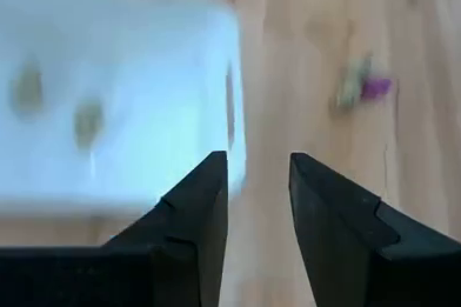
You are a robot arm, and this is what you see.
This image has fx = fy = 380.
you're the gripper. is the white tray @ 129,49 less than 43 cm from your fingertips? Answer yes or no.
yes

